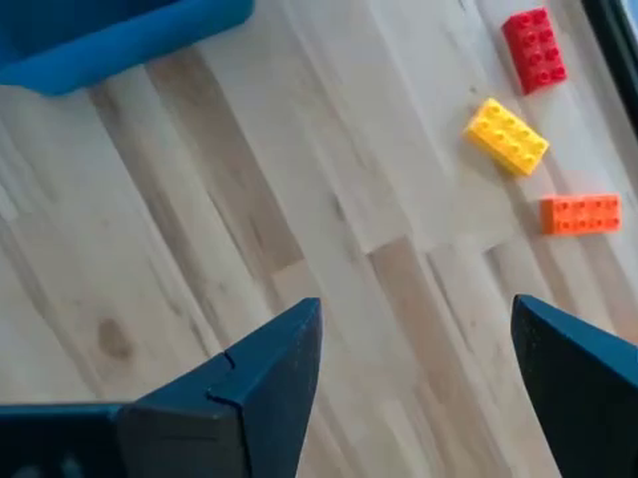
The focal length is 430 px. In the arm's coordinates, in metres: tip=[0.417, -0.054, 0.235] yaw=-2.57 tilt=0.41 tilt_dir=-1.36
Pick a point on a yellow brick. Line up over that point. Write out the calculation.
Yellow brick: pixel (497, 132)
Spot straight below the gripper: (349, 268)
Error right in the picture ≈ 0.118 m
Error up in the picture ≈ 0.111 m
Picture right, in the arm's axes = (cos(yaw), sin(yaw)) = (cos(-2.57), sin(-2.57)) = (-0.841, -0.541)
Picture up, in the arm's axes = (-sin(yaw), cos(yaw)) = (0.541, -0.841)
Move = error right * picture right + error up * picture up = 0.118 * (-0.841, -0.541) + 0.111 * (0.541, -0.841) = (-0.039, -0.157) m
Goal = tip + move = (0.417, -0.054) + (-0.039, -0.157) = (0.378, -0.211) m
Length of the move = sqrt((-0.039)^2 + (-0.157)^2) = 0.162 m
Lined up already (within 0.02 m)? 0.162 >= 0.02, so no
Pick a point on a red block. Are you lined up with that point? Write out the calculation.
Red block: pixel (527, 28)
Spot straight below the gripper: (349, 268)
Error right in the picture ≈ 0.145 m
Error up in the picture ≈ 0.199 m
Picture right, in the arm's axes = (cos(yaw), sin(yaw)) = (cos(-2.57), sin(-2.57)) = (-0.841, -0.541)
Picture up, in the arm's axes = (-sin(yaw), cos(yaw)) = (0.541, -0.841)
Move = error right * picture right + error up * picture up = 0.145 * (-0.841, -0.541) + 0.199 * (0.541, -0.841) = (-0.014, -0.246) m
Goal = tip + move = (0.417, -0.054) + (-0.014, -0.246) = (0.403, -0.300) m
Length of the move = sqrt((-0.014)^2 + (-0.246)^2) = 0.246 m
Lined up (within 0.02 m)? 0.246 >= 0.02, so no
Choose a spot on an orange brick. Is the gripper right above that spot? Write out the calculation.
Orange brick: pixel (577, 214)
Spot straight below the gripper: (349, 268)
Error right in the picture ≈ 0.192 m
Error up in the picture ≈ 0.045 m
Picture right, in the arm's axes = (cos(yaw), sin(yaw)) = (cos(-2.57), sin(-2.57)) = (-0.841, -0.541)
Picture up, in the arm's axes = (-sin(yaw), cos(yaw)) = (0.541, -0.841)
Move = error right * picture right + error up * picture up = 0.192 * (-0.841, -0.541) + 0.045 * (0.541, -0.841) = (-0.137, -0.142) m
Goal = tip + move = (0.417, -0.054) + (-0.137, -0.142) = (0.280, -0.196) m
Length of the move = sqrt((-0.137)^2 + (-0.142)^2) = 0.197 m
Lined up (within 0.02 m)? 0.197 >= 0.02, so no
